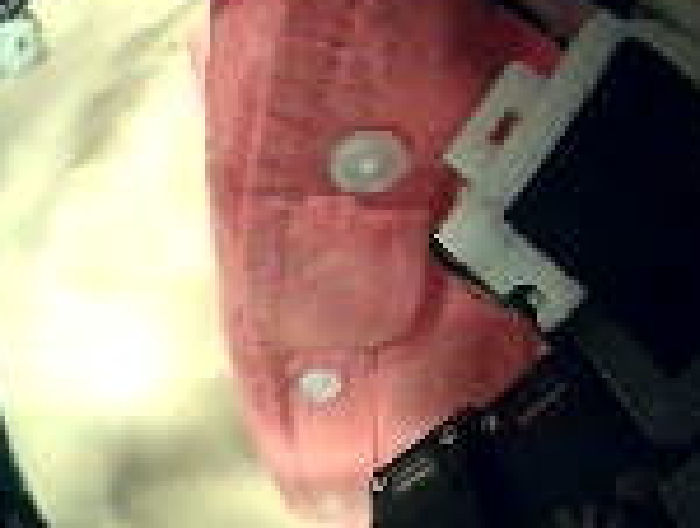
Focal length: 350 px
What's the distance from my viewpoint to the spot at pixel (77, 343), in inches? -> 9.1
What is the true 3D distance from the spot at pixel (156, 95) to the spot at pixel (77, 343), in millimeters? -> 206
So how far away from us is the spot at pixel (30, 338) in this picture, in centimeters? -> 23.8
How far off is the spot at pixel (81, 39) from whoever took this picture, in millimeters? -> 248
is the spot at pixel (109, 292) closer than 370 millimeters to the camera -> Yes.
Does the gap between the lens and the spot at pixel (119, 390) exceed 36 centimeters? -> No.
